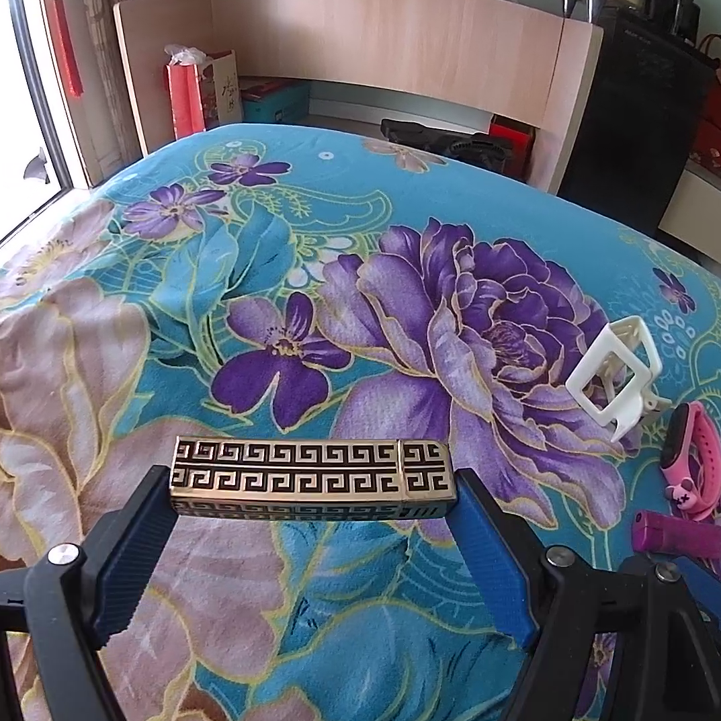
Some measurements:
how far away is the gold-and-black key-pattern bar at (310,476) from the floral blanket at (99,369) 12.8 centimeters
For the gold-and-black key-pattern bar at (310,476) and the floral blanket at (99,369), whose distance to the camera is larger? the floral blanket
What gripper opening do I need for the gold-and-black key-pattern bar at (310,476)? 2.2 centimeters
